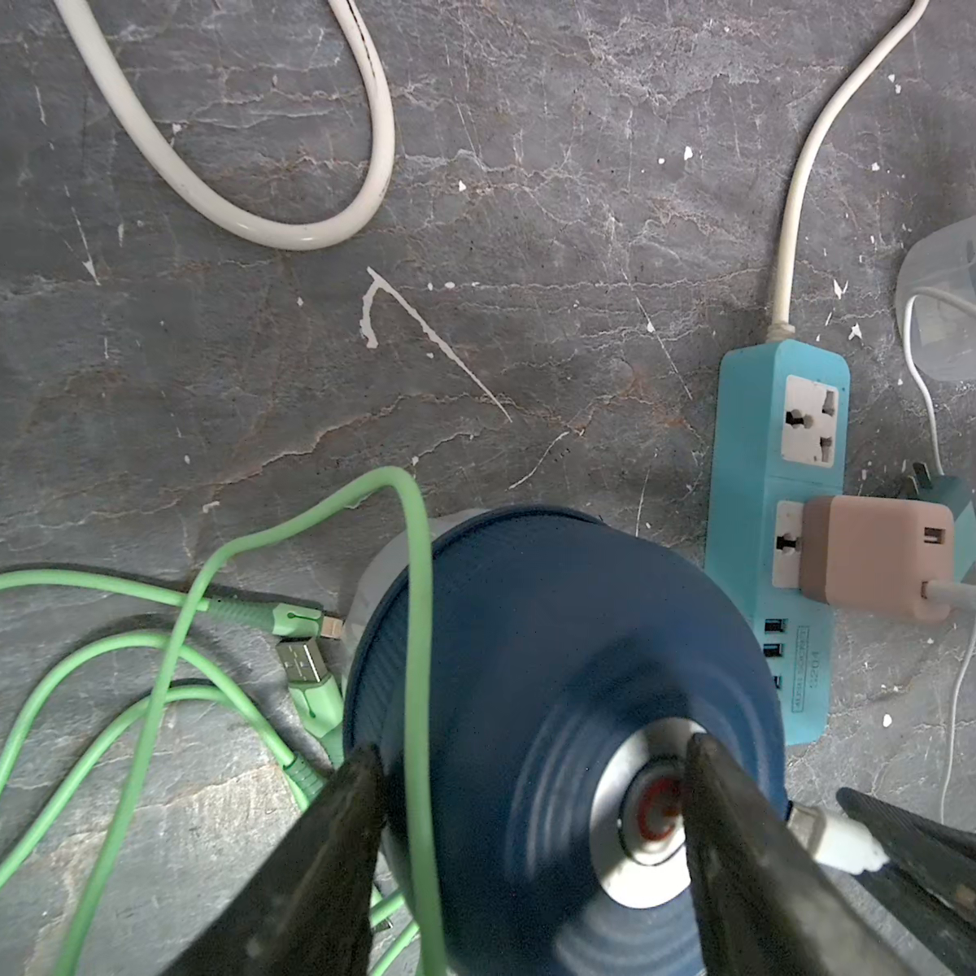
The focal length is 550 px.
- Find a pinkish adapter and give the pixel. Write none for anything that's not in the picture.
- (x=870, y=550)
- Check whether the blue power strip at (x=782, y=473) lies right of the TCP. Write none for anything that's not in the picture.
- yes
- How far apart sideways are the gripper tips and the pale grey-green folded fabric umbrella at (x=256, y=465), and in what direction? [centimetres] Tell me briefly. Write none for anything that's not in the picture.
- none
